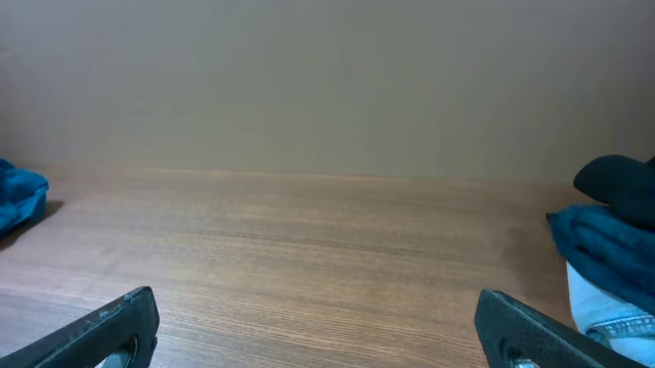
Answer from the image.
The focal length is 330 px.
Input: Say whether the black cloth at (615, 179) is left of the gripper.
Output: nope
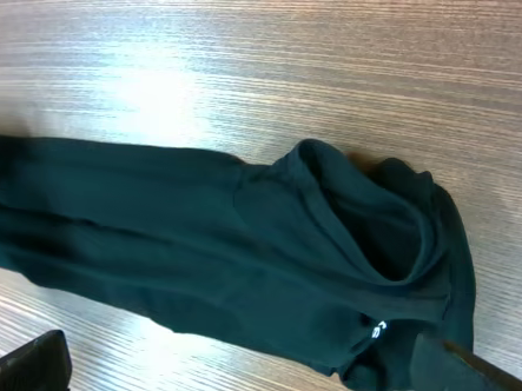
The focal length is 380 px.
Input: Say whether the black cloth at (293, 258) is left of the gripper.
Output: nope
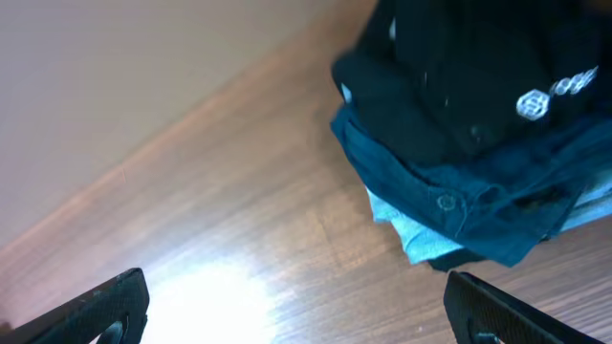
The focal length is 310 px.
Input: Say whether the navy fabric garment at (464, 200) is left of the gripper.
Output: nope
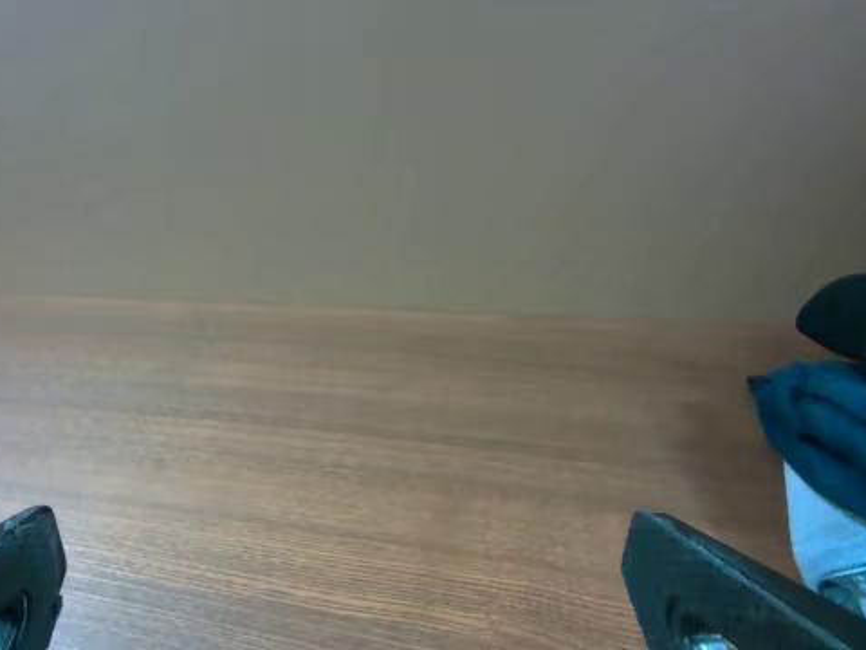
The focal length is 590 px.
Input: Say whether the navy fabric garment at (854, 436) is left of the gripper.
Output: nope
